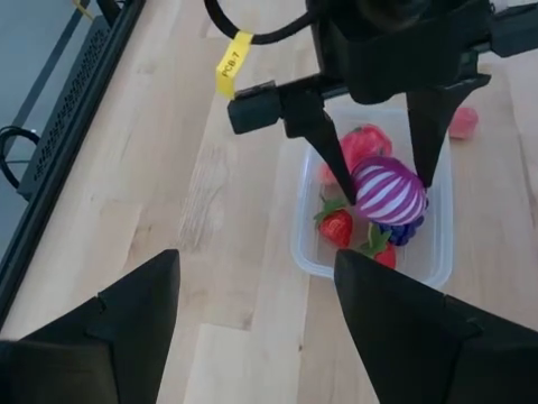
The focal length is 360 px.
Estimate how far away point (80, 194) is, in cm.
43.0
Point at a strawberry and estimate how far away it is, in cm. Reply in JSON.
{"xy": [377, 248], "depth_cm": 31.1}
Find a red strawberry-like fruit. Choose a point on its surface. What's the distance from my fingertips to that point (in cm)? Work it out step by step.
Where the fingertips would meet: pixel (260, 269), depth ~ 11.0 cm
Red strawberry-like fruit: pixel (334, 222), depth ~ 32.7 cm
Ahead = object depth - fingertip depth = 32.7 - 11.0 = 21.7 cm
Right of the fingertips ~ 8.7 cm
Down from the fingertips ~ -0.4 cm
Total distance = sqrt(ahead**2 + right**2 + down**2) = sqrt(21.7**2 + 8.7**2 + (-0.4)**2) = 23.4 cm
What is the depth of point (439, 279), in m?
0.27
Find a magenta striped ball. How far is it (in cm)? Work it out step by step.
Location: (389, 186)
Opposite edges: (358, 190), (425, 190)
Size in the image = 425 - 358 = 67 px
Real size ~ 4.4 cm
Distance = focal length * real size / size in the image = 360 * 4.4 / 67 = 23.6 cm
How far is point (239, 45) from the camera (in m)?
0.21
